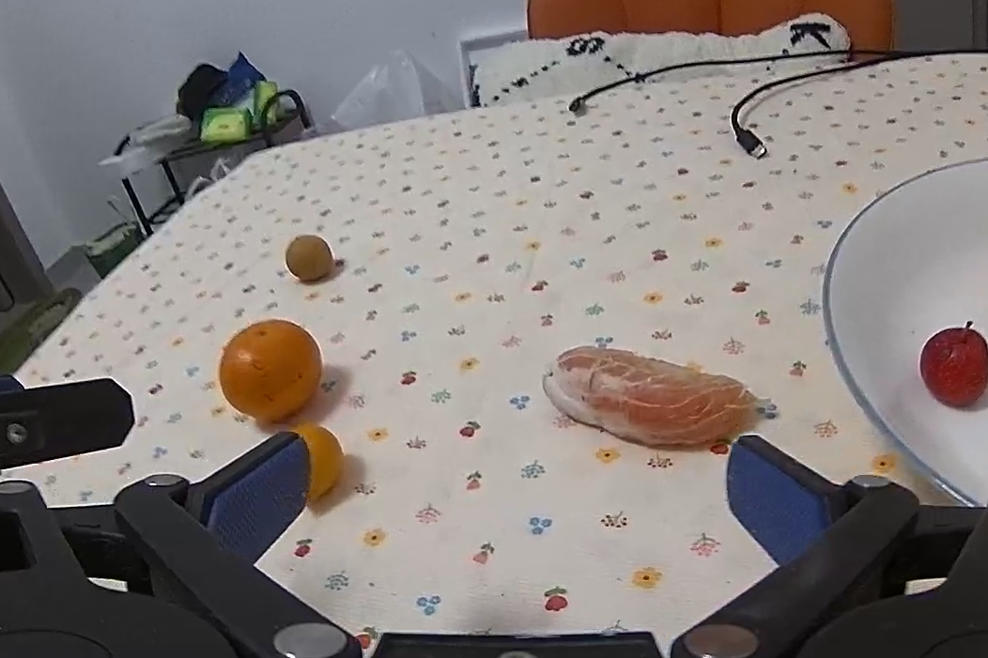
Q: Sorting the image centre and the round white ceramic plate at <928, 256> by x descending, which comes first, the centre or the object?
A: The object.
Q: If this photo were rotated 180 degrees, which side would the large orange at <270, 362> be on, right or left?
A: Right.
Q: Shifting the large orange at <270, 362> which way, left or right in the camera view, would widen the horizontal gap between it and the peeled pink pomelo segment at <646, 400>?
A: Left.
